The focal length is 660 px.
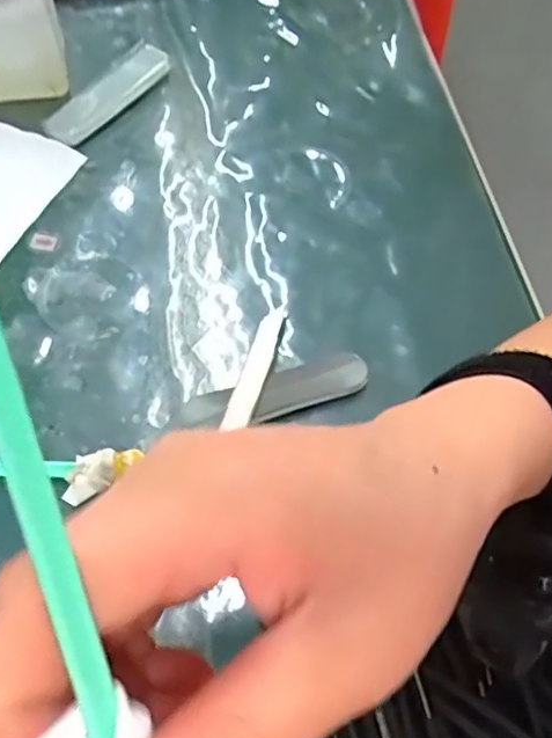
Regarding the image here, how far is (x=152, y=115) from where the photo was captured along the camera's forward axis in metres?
0.386

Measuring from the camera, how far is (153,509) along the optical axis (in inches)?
4.38

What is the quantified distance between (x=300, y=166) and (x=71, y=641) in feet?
1.010

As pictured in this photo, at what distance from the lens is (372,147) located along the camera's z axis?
376 millimetres

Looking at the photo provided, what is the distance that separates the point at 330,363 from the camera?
11.94 inches

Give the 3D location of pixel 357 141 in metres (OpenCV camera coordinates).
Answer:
(0.045, -0.127, 0.376)

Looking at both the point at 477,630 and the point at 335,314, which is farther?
the point at 335,314

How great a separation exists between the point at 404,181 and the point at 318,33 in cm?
14.2

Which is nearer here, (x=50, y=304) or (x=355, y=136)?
(x=50, y=304)

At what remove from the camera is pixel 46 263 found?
32.6 cm

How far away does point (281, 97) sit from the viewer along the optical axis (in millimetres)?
398

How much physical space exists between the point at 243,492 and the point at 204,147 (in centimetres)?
29.5

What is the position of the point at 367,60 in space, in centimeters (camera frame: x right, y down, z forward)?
(5.6, -18.9, 41.4)

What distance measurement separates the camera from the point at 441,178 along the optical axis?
1.221 ft

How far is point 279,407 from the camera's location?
290 millimetres

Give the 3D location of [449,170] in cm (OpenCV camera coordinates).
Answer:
(9.8, -11.1, 37.8)

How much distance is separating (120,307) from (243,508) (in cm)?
22.0

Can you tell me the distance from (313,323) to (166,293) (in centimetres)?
7.2

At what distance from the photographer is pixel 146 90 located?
1.282 ft

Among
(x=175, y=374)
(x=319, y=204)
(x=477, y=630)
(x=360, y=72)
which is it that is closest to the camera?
(x=477, y=630)

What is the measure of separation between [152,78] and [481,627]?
34.2 cm

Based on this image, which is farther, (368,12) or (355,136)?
(368,12)

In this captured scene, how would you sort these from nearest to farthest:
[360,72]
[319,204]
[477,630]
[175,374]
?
[477,630] → [175,374] → [319,204] → [360,72]
